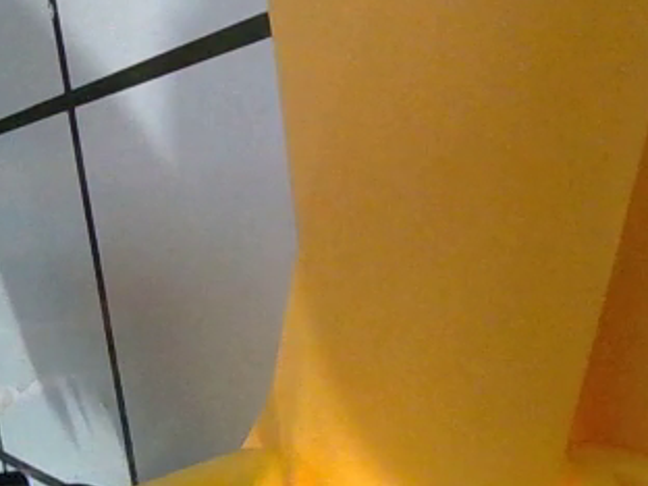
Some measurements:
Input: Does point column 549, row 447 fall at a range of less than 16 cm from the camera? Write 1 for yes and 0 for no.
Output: 1
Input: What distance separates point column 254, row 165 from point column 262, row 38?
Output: Straight line: 2.1 cm.
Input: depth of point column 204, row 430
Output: It's about 16.5 cm away.
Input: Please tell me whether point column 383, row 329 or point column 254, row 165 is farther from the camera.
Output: That would be point column 254, row 165.
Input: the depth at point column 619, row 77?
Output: 7.1 cm, roughly.
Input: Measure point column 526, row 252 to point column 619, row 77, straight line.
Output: Around 1.9 cm.
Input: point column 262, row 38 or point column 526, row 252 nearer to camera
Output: Point column 526, row 252, I think.
